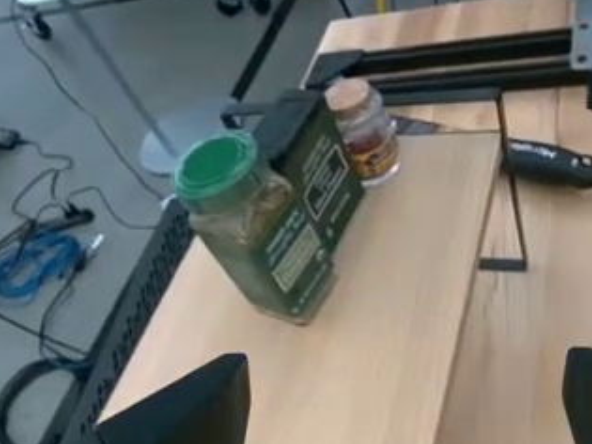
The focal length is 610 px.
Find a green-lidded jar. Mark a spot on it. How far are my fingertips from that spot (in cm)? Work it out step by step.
Where the fingertips would meet: at (416, 380), depth ~ 11.0 cm
Green-lidded jar: at (249, 219), depth ~ 28.7 cm
Forward = object depth - fingertip depth = 28.7 - 11.0 = 17.7 cm
Right of the fingertips ~ -6.2 cm
Down from the fingertips ~ -4.5 cm
Straight-line distance = sqrt(forward**2 + right**2 + down**2) = sqrt(17.7**2 + (-6.2)**2 + (-4.5)**2) = 19.3 cm
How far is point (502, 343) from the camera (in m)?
0.472
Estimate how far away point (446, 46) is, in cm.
70.7
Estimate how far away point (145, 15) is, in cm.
290.8
